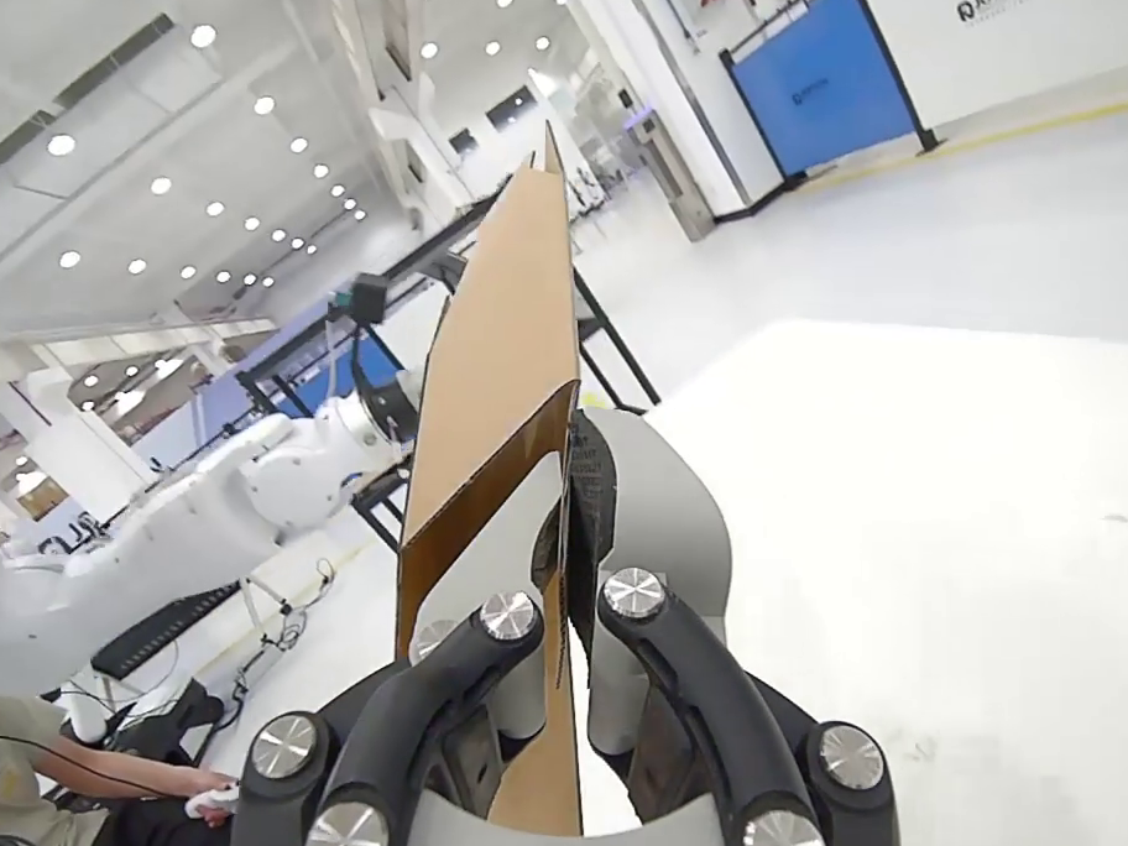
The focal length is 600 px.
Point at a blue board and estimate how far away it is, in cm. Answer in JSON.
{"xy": [819, 89], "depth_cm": 370.8}
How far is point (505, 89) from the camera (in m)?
5.432
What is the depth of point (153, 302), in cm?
562.4
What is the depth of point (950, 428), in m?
0.440
